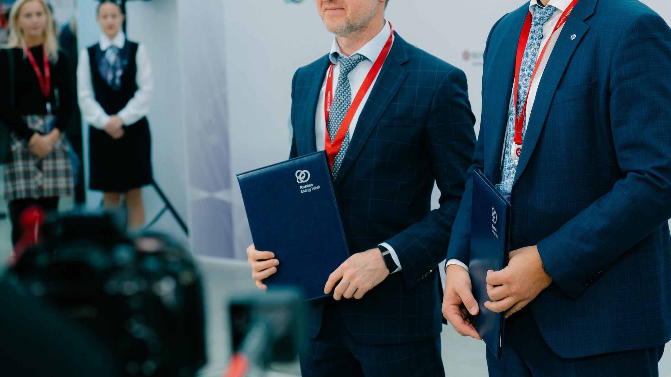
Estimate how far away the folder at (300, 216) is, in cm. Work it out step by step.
Opposite edges: (281, 162), (314, 298)
Real size ≈ 31.2 cm
Apparent size = √((314 − 281)² + (298 − 162)²) = 140 px
Focal length ≈ 1570 px
Depth = focal length × real size / apparent size = 1570 × 31.2 / 140 = 349.9 cm
